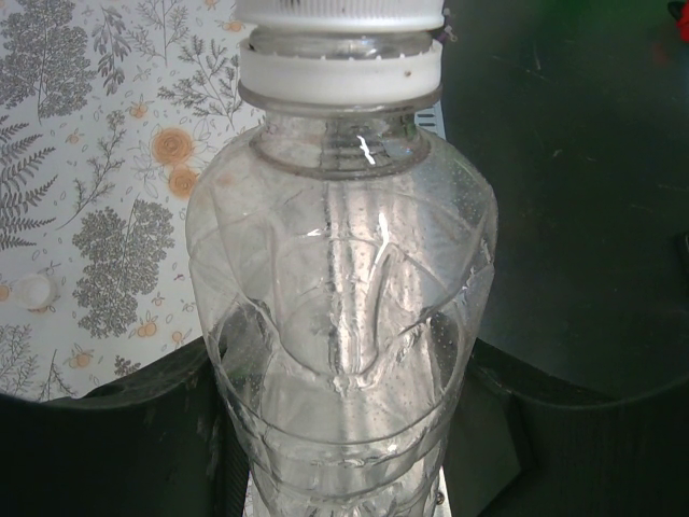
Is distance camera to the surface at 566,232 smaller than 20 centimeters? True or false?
false
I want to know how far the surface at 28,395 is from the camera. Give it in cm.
34.9 centimeters
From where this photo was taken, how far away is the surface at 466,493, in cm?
9.5 centimeters
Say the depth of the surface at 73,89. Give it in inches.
16.6 inches
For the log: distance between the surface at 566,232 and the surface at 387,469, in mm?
425 millimeters
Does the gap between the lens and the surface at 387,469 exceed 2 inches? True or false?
true
